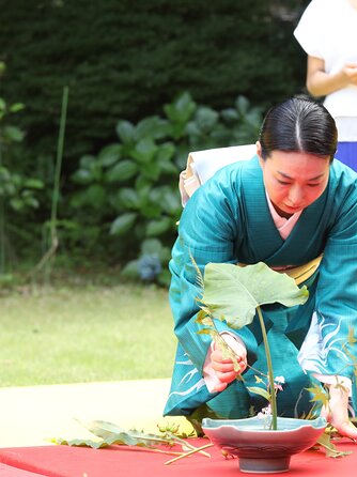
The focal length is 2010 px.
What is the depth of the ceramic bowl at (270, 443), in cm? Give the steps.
Edge pixels: (201, 427), (326, 427)
Real span ≈ 25.3 cm
Span in the image = 326 - 201 = 125 px
Distance from the camera = focal length * real span / span in the image = 2010 * 25.3 / 125 = 406.8 cm
